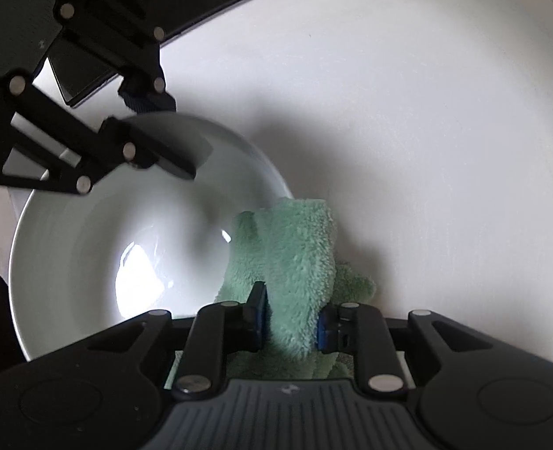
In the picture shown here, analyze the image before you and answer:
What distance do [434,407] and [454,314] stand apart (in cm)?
19.7

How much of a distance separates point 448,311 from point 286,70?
23.6cm

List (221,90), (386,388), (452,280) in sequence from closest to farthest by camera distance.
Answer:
(386,388) < (452,280) < (221,90)

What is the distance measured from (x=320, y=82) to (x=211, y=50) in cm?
10.8

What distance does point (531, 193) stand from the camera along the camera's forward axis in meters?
0.231

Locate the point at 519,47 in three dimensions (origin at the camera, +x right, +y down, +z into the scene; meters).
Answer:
(0.292, -0.211, 0.272)

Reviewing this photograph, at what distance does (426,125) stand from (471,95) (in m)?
0.071

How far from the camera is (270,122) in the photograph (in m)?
0.253

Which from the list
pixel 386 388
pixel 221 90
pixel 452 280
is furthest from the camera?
pixel 221 90

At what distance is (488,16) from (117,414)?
47.5cm

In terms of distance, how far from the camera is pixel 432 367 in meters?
0.064

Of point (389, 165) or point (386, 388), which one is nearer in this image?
point (386, 388)

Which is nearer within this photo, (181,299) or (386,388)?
(386,388)

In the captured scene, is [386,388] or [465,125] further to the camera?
[465,125]

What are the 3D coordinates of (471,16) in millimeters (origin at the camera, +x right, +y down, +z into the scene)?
(232, -247, 285)

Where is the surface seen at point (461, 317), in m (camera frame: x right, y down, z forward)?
(0.136, 0.071, 0.210)

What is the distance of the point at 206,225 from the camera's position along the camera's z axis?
225 millimetres

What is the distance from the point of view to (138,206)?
22.5 cm

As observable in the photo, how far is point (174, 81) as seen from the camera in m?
0.268

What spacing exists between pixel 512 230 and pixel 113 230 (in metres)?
0.315

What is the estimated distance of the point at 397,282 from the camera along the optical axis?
8.66 inches

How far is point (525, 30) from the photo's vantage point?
0.920ft

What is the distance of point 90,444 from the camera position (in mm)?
36
